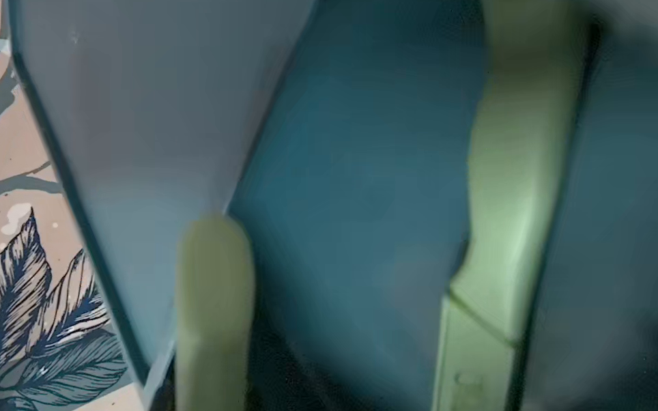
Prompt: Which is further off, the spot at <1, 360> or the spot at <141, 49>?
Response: spot at <1, 360>

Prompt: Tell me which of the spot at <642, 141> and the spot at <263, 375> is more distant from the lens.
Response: spot at <263, 375>

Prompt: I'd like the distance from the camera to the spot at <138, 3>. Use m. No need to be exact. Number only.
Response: 0.10

